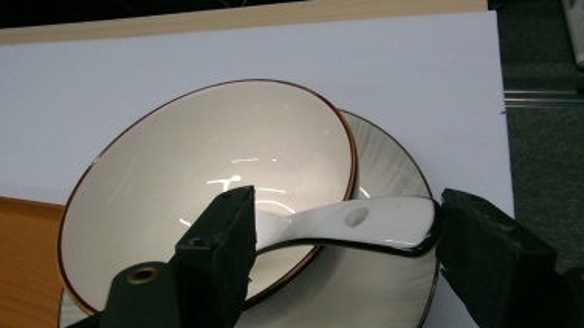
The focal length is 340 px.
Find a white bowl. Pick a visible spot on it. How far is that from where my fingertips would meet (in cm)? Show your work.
Where the fingertips would meet: at (340, 211), depth ≈ 11.2 cm
White bowl: at (251, 132), depth ≈ 16.2 cm
Forward = object depth − fingertip depth = 16.2 − 11.2 = 5.0 cm
Right of the fingertips ≈ -3.9 cm
Down from the fingertips ≈ -3.5 cm
Distance = √(forward² + right² + down²) = √(5.0² + (-3.9)² + (-3.5)²) = 7.2 cm
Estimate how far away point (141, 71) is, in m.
0.330
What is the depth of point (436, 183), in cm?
18.6
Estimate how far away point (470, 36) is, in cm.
25.5
